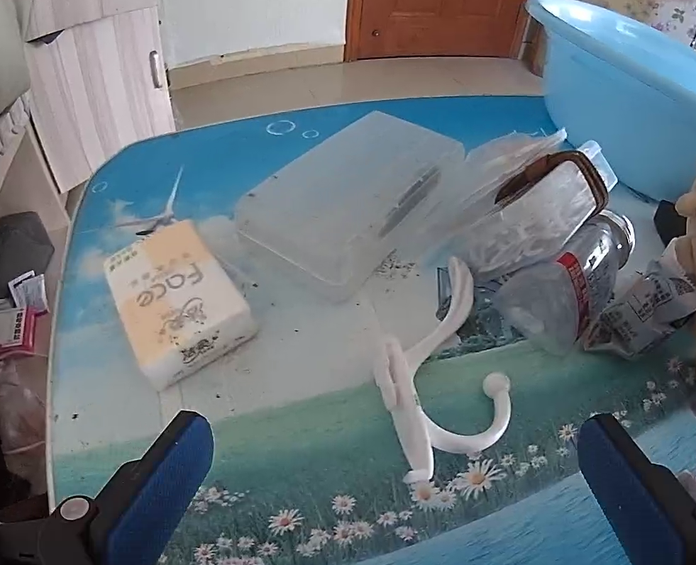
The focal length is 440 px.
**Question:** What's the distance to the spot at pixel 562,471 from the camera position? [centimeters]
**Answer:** 13.3 cm

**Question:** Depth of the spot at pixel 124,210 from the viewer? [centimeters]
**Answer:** 22.3 cm

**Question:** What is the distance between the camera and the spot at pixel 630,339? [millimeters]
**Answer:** 147 mm

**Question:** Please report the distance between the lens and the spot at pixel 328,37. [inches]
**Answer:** 59.1 in

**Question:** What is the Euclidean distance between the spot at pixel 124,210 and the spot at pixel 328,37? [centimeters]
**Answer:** 156.6 cm

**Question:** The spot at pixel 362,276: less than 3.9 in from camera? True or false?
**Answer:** false

